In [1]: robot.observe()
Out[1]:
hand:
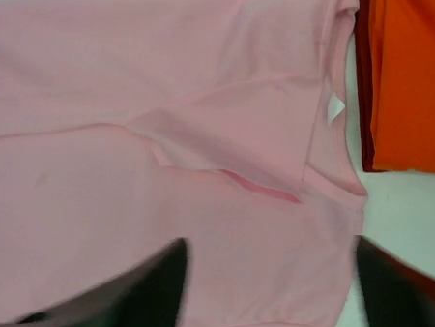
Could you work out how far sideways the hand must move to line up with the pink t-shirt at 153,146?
left 0.111 meters
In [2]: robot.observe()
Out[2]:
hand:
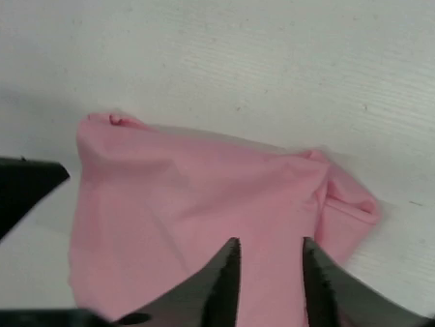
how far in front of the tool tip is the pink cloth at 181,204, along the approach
about 0.115 meters
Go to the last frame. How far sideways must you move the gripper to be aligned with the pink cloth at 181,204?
left 0.078 meters
